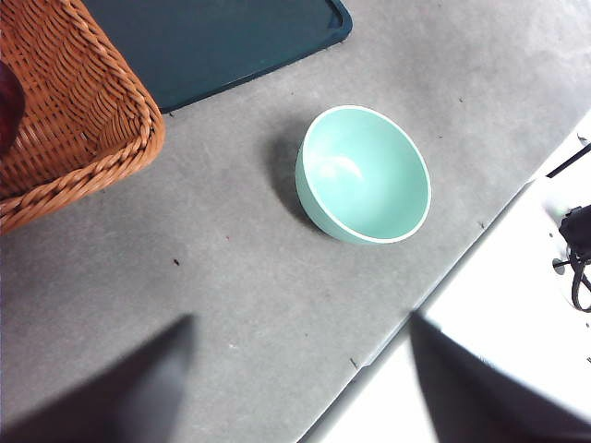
<question>teleop check: sideways distance from claw to the basket near x=84, y=129, in cm?</question>
<answer>15.4 centimetres to the left</answer>
<question>From the end effector's own viewpoint, up or down to point at the basket near x=84, y=129?</question>
<answer>up</answer>
<question>By how much, and which way, is the bowl near x=365, y=176 off to the side of the gripper, in cm?</question>
<answer>5.9 centimetres to the right</answer>
<question>What is the depth gap between the gripper fingertips and the basket near x=84, y=129, along the approach direction only, in cm?</question>
<answer>roughly 19.4 centimetres</answer>
<question>Say the depth of the bowl near x=365, y=176. [cm]</question>
<answer>roughly 39.9 centimetres</answer>
